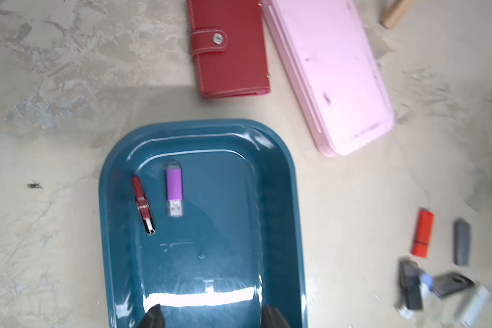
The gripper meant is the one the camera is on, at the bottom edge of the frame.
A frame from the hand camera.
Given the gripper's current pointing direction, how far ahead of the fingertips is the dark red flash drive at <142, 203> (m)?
0.137 metres or so.
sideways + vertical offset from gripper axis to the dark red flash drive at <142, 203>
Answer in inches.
It's 2.8 inches left and 1.3 inches down.
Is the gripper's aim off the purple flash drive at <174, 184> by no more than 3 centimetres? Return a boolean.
false
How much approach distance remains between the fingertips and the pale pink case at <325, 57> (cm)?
Still 21.0 centimetres.
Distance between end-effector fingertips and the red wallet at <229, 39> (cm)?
23.7 centimetres away.
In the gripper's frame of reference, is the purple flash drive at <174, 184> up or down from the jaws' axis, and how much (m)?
Shift 0.024 metres down.
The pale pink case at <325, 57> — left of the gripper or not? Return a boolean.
false
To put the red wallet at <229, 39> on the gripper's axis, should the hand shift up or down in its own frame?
You'd move up.
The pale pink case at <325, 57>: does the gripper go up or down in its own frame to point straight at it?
Shift up.
